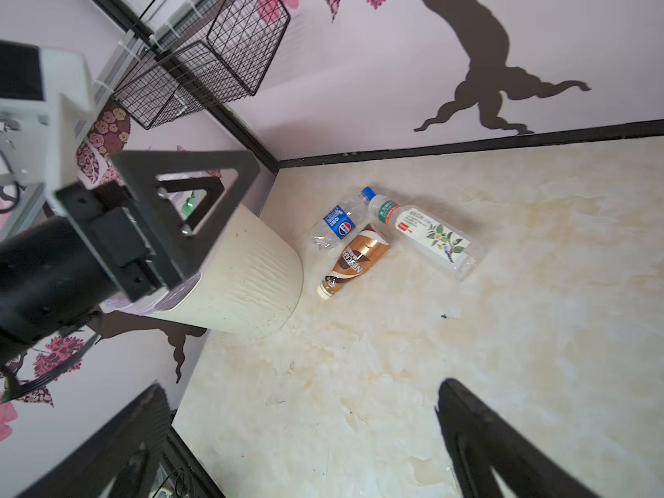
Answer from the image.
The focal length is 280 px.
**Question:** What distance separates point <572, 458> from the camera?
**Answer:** Approx. 34.2 cm

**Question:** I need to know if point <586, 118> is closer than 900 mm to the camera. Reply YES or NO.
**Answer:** YES

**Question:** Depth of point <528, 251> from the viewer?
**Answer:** Approx. 43.5 cm

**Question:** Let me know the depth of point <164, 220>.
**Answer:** Approx. 13.2 cm

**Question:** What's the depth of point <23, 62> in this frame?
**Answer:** Approx. 12.7 cm

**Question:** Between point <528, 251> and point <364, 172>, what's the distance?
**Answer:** Approx. 35.0 cm

